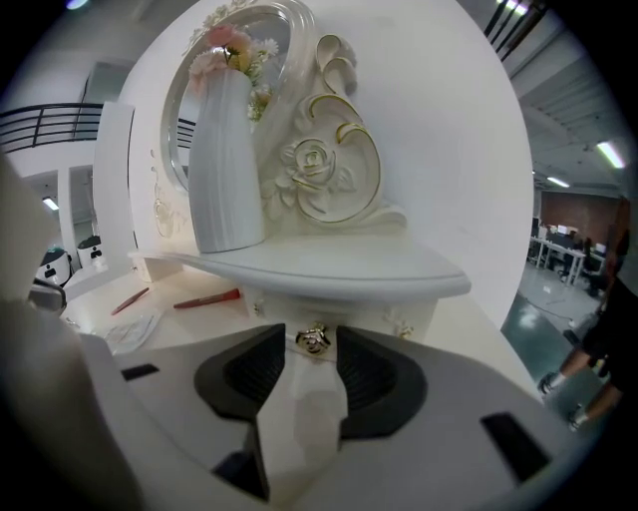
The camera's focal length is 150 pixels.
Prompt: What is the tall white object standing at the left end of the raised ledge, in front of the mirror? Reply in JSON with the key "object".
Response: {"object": "vase"}

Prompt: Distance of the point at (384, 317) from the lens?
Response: approximately 9 centimeters

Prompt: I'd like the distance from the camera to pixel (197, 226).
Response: approximately 15 centimeters

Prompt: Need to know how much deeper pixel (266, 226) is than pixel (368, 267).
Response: approximately 15 centimeters

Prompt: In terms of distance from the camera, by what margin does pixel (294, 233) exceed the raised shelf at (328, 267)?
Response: approximately 13 centimeters

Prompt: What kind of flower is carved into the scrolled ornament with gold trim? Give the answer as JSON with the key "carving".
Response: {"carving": "rose"}

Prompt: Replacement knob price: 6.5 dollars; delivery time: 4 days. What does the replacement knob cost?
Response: 6.5 dollars

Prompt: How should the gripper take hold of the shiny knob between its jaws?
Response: Close both jaws evenly around the knob and pull gently and straight.

